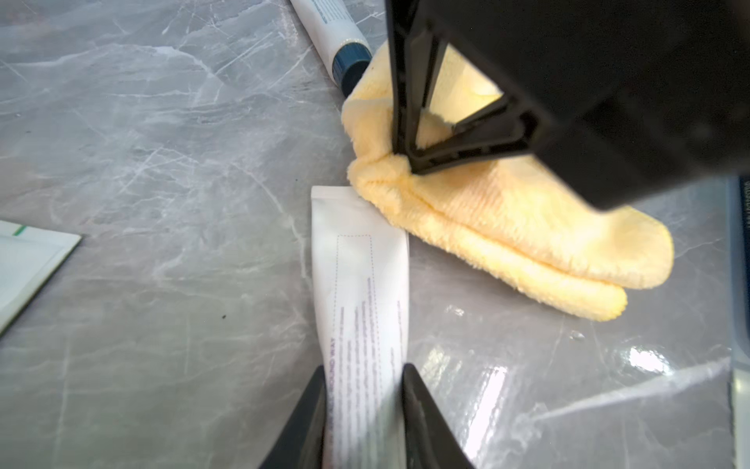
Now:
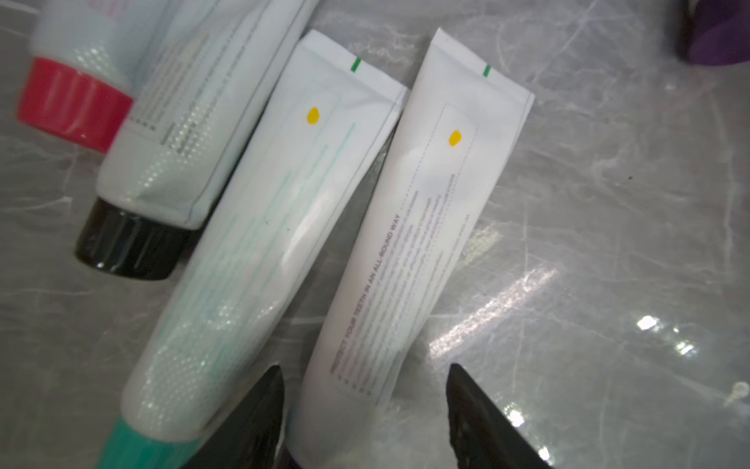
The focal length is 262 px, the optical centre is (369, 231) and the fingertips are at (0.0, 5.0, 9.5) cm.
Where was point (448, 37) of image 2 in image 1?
out of view
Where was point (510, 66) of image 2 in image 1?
[62, 217]
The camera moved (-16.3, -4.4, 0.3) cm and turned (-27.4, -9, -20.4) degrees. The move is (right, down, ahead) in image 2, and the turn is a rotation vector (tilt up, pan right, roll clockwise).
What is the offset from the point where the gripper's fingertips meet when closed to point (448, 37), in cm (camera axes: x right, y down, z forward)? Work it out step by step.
Match in image 1: out of view, so can't triangulate
Estimated depth ≈ 10.9 cm
Right of the camera ≈ 3.3 cm
Down from the camera ≈ -7.6 cm
Offset = (right, down, depth) − fingertips = (3.3, -7.6, 10.9) − (0.0, 5.0, 9.5) = (3.3, -12.6, 1.4) cm
Between the fingers? no
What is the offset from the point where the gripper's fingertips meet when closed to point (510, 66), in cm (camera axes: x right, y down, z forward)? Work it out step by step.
Match in image 1: (62, 217)
Lens distortion: small
Corrected for the turn = (62, 217) rotated by (27.4, 9, 20.4) degrees = (132, -23)
Shift in x = 132 − 510 = -378 px
Pixels from centre = 132 − 369 = -237 px
Depth = (focal length × move right − pixels from centre × move ahead) ÷ shift = (262 × (-16.3) − (-237) × 0.3) ÷ (-378) = (-4270.6 − (-71.1)) ÷ (-378) = -4199.5 ÷ (-378) = 11.1 cm
Right of the camera ≈ 6.0 cm
Down from the camera ≈ -6.6 cm
Offset = (right, down, depth) − fingertips = (6.0, -6.6, 11.1) − (0.0, 5.0, 9.5) = (6.0, -11.6, 1.6) cm
Between the fingers? no
